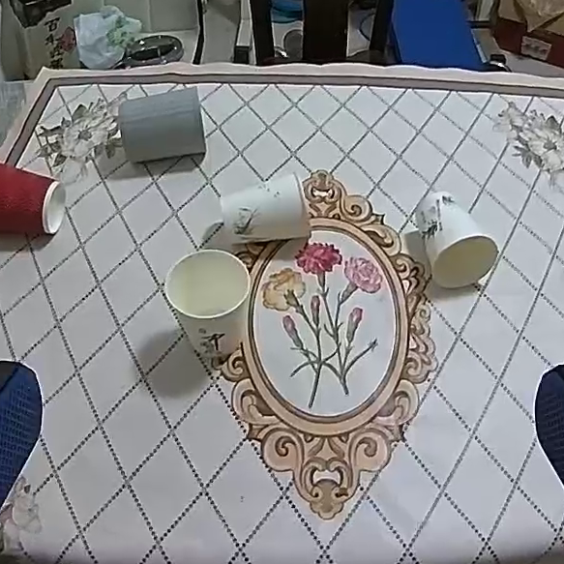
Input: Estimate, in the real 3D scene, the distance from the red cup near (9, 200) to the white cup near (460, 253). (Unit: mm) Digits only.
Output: 498
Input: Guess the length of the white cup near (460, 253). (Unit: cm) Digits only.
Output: 10.4
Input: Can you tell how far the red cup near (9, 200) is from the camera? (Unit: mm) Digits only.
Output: 628
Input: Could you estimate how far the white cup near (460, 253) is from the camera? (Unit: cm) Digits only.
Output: 59.3
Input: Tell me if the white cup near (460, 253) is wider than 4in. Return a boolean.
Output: false
